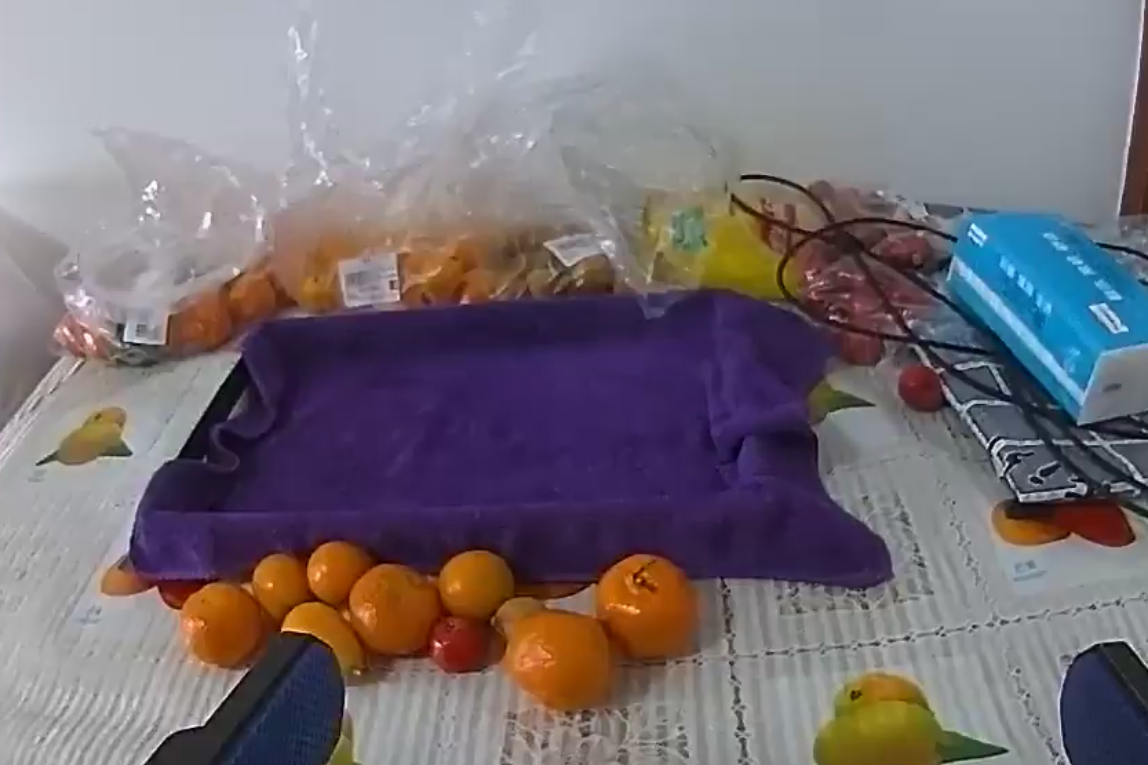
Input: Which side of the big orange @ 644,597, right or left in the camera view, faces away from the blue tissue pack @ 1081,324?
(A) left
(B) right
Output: A
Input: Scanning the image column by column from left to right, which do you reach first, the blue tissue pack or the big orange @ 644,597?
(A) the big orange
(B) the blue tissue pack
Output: A
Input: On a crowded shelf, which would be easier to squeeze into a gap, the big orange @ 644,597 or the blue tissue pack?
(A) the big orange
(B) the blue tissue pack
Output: A
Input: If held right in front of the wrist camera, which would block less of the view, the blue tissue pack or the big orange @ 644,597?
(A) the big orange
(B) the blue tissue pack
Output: A
